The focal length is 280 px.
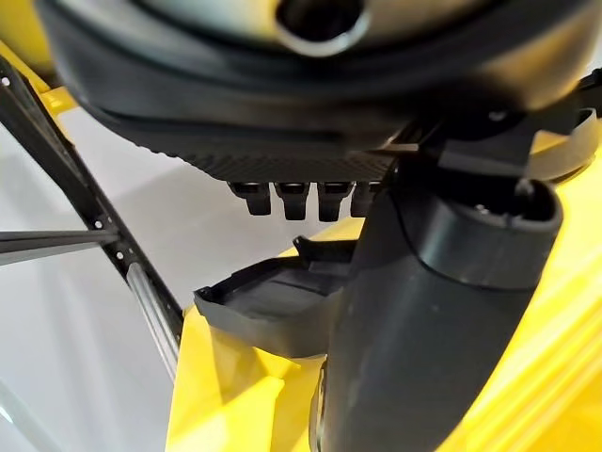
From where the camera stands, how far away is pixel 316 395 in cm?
10.5

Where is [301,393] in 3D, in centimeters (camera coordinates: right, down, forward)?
(-0.5, 6.5, 11.9)

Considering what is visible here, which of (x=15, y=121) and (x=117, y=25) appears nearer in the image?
(x=117, y=25)

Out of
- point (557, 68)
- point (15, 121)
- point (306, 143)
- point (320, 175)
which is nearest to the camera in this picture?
point (557, 68)

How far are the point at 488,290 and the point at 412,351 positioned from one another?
0.77 inches

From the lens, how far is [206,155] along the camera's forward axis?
0.07 metres

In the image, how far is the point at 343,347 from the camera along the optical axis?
0.07 metres

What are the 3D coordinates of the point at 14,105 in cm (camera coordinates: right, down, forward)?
(-46.4, -20.3, 43.3)

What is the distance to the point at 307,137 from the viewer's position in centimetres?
6.0

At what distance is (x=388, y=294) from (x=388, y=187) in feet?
0.07

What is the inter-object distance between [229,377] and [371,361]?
0.10 meters

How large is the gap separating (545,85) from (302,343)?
98 millimetres

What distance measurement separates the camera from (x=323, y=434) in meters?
0.09

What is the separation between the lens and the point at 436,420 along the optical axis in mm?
63

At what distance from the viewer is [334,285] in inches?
3.89

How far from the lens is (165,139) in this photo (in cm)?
6.1

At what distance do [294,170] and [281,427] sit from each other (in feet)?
0.33

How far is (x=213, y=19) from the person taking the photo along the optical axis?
0.142ft

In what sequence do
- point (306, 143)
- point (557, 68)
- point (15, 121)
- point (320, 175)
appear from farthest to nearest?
point (15, 121), point (320, 175), point (306, 143), point (557, 68)

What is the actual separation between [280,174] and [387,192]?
0.04 m

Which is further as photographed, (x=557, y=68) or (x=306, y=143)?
(x=306, y=143)

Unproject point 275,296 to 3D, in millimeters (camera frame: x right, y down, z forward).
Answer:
(-16, 24, 115)
